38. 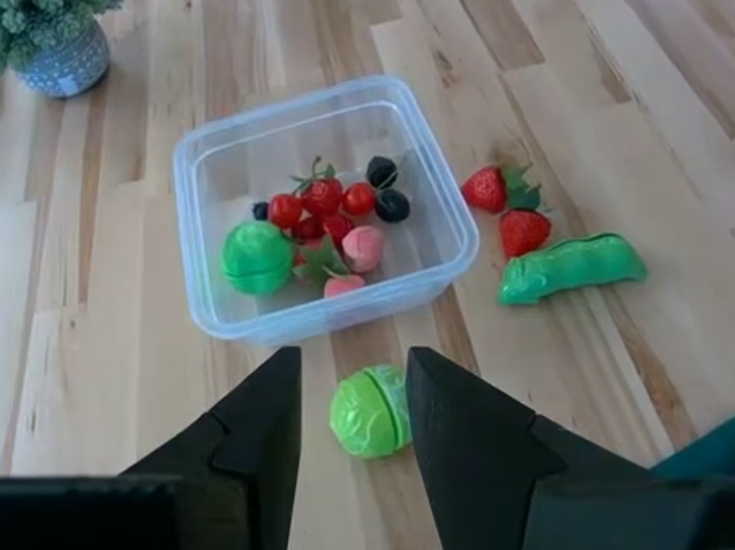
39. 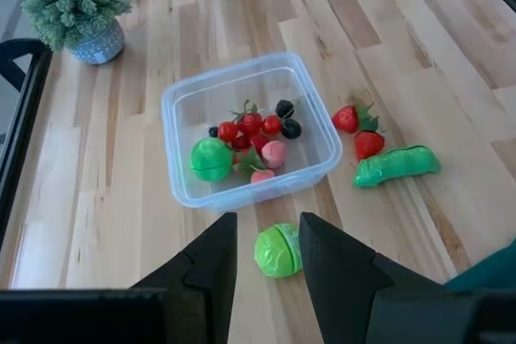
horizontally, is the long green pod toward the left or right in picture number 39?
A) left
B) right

B

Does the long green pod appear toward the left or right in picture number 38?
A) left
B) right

B

